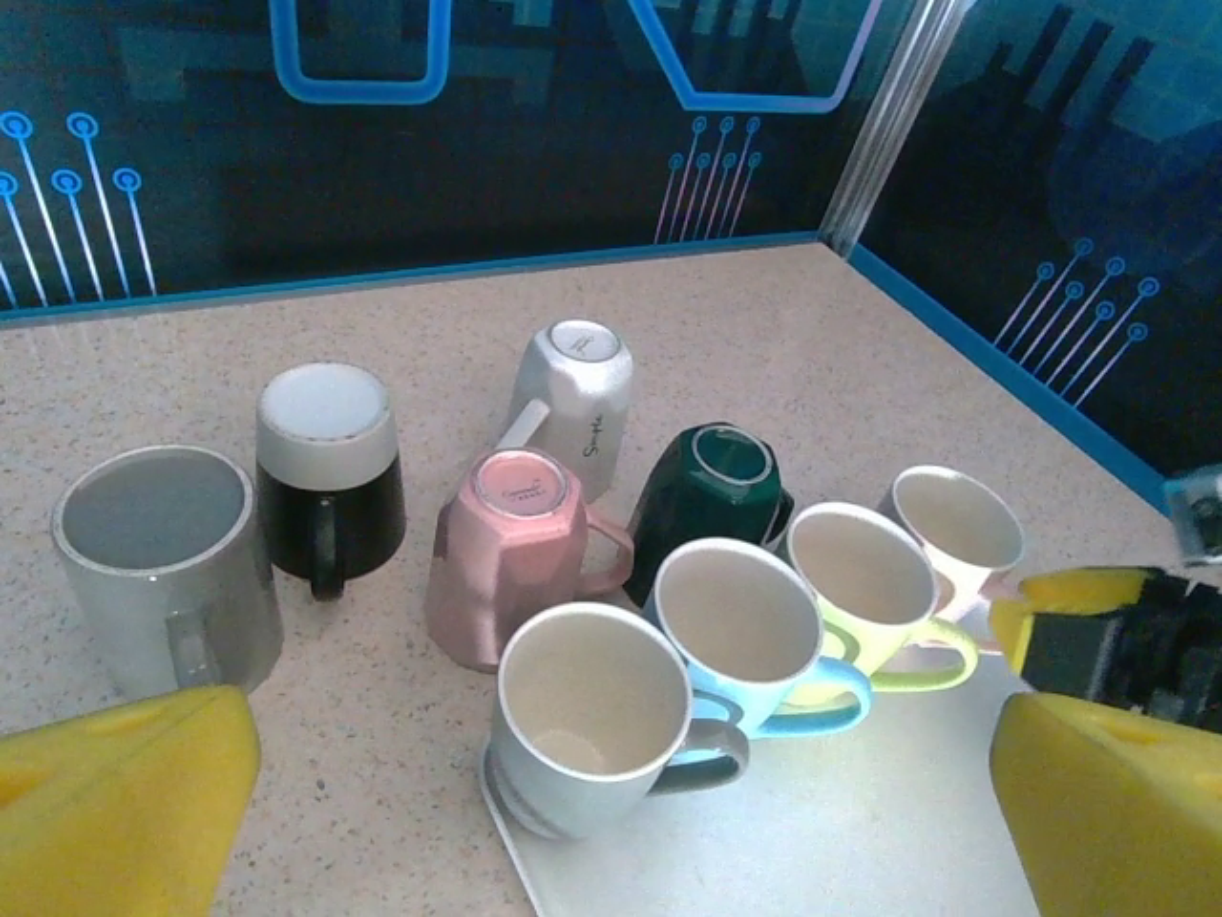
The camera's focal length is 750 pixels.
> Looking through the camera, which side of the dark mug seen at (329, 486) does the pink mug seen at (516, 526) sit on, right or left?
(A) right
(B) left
A
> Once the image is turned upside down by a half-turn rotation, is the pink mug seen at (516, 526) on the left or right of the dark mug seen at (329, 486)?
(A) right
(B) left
B
